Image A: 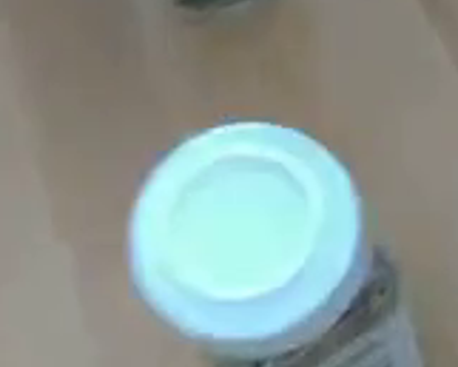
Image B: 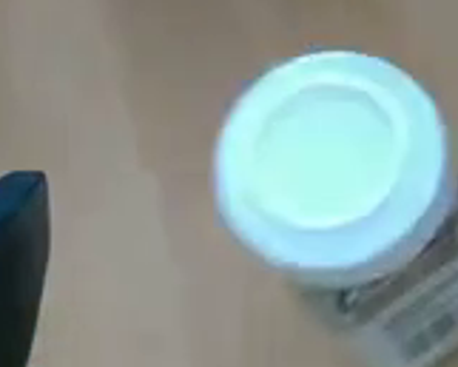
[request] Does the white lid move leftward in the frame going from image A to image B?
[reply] no
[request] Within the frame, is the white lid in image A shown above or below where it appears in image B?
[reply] below
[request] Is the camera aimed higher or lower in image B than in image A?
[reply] lower
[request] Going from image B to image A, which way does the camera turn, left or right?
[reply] right
